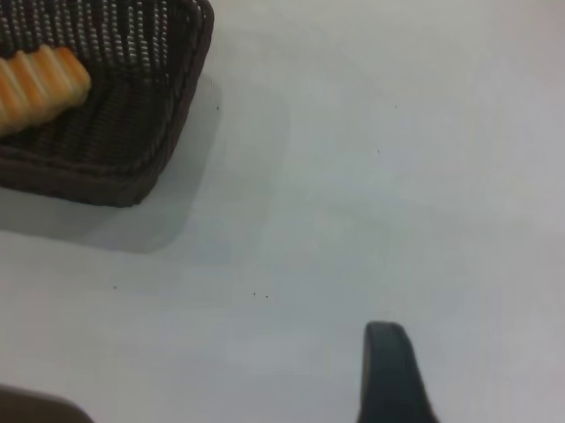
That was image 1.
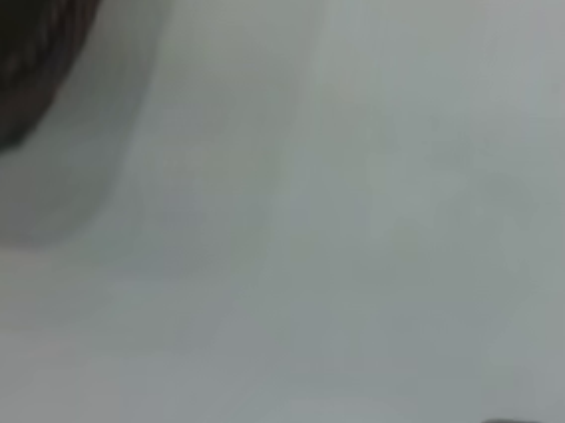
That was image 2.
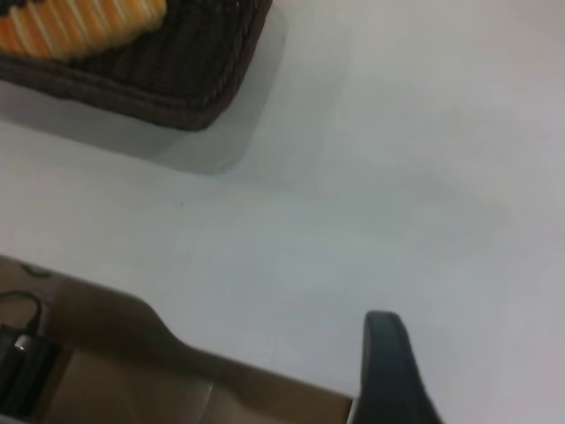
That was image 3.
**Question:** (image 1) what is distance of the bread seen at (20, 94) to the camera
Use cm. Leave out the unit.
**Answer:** 47.9

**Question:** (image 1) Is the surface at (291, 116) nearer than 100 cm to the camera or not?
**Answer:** yes

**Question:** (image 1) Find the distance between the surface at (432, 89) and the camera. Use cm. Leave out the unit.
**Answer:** 58.4

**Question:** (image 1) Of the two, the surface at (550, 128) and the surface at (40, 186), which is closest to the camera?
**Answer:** surface at (40, 186)

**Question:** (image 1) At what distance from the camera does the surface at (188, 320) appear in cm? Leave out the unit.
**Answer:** 44.3

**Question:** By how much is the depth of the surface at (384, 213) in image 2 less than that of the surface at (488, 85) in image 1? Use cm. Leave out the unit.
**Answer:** 11.0

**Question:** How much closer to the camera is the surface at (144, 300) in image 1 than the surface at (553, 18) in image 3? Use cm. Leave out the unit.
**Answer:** 9.2

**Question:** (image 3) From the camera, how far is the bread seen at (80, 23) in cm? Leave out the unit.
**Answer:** 46.4

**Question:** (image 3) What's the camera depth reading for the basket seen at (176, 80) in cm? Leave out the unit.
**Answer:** 49.3

